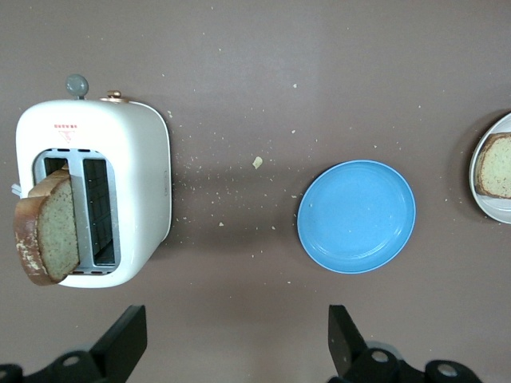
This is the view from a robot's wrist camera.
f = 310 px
**Question:** How far must the end effector travel sideways and vertically to aim directly at the toasted bread slice at (45,227) (millimeters)?
**Answer:** 196 left / 19 up

**Question:** How far does the toaster at (110,140) sit to either side of the jaws (millimeters)?
**Answer:** 148 left

**Question:** Checking: how far is the toasted bread slice at (45,227) from my camera right now (millimeters)?
**Answer:** 297

**Question:** please estimate depth for the toaster at (110,140)
(in millimeters)
**Answer:** 329

